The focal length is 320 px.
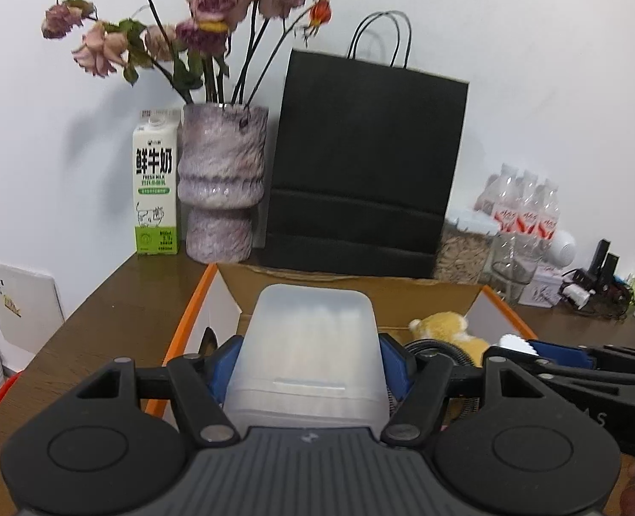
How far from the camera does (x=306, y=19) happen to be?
0.262m

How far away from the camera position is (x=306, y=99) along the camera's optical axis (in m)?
0.389

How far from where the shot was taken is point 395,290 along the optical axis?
1.178ft

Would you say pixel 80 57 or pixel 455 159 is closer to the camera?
pixel 80 57

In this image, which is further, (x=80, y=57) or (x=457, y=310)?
(x=457, y=310)

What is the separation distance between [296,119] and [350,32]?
21.0 centimetres

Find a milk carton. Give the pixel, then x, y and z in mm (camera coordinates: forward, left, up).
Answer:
[155,186], at (439, 250, 112)

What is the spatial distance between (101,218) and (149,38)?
0.386 metres

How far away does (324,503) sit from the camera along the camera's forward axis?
1.58 inches

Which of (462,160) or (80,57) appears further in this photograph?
(462,160)

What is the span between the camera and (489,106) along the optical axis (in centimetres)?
47.9

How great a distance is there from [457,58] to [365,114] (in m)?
0.249

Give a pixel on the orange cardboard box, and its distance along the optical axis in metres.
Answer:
(195, 313), 0.248 metres

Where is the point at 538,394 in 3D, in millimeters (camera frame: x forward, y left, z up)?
(67, -62, -38)

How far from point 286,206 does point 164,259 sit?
0.719 ft

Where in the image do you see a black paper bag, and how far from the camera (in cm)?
(365, 165), 42.4 cm

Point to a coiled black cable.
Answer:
(435, 347)

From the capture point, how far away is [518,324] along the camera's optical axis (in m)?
0.294

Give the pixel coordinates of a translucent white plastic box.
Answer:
(310,352)

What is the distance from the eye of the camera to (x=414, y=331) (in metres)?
0.334

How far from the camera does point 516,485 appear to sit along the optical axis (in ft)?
0.121

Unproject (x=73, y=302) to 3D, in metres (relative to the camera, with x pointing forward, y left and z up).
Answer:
(0.644, 0.633, -0.115)
